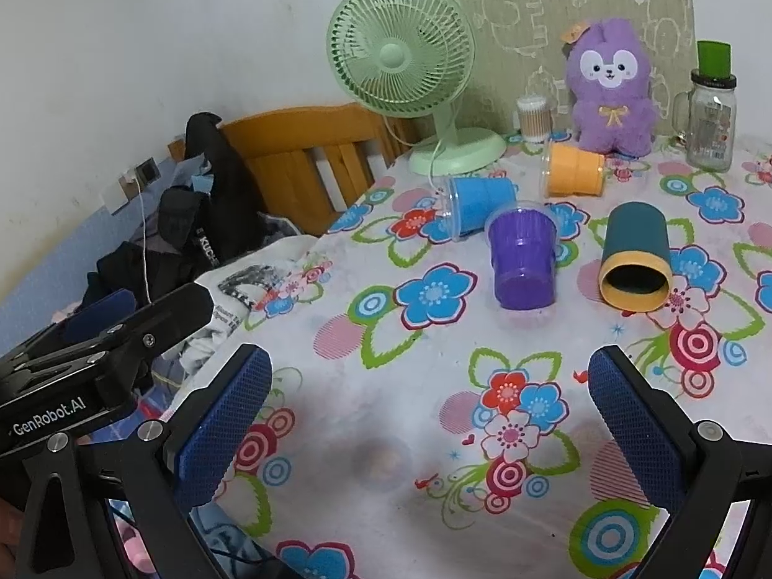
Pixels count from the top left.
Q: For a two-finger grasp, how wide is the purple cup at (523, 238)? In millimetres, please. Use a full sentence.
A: The true width of the purple cup at (523, 238) is 59 mm.
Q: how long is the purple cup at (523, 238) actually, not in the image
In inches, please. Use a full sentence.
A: Lengthwise, the purple cup at (523, 238) comes in at around 4.0 in.
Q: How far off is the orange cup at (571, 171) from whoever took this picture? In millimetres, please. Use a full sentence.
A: The orange cup at (571, 171) sits 449 mm from the camera.
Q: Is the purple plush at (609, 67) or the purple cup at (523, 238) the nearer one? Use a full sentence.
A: The purple plush at (609, 67) and the purple cup at (523, 238) differ in depth, and the closer of them is the purple cup.
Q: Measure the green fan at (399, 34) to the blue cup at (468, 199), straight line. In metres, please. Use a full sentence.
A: The distance of the green fan at (399, 34) from the blue cup at (468, 199) is about 0.249 m.
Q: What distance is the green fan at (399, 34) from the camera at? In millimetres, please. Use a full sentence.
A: The depth of the green fan at (399, 34) is 463 mm.
